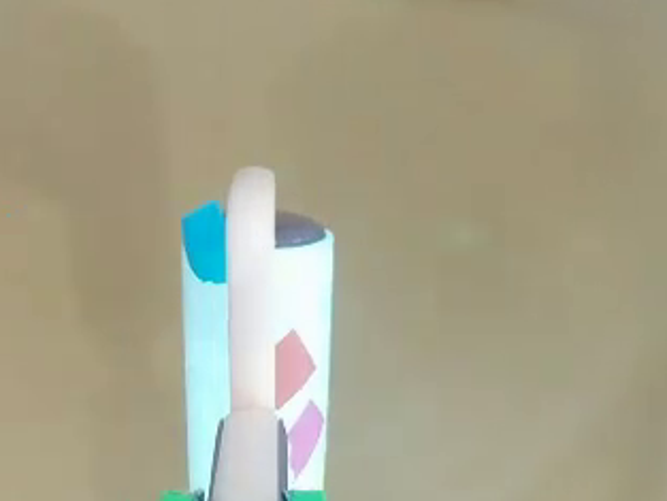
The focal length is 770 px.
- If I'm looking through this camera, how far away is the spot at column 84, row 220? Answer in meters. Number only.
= 0.322
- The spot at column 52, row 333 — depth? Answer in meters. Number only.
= 0.315
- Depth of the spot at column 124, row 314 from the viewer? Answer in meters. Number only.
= 0.336
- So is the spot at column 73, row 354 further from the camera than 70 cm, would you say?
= no
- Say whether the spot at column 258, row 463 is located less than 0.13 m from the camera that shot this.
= no
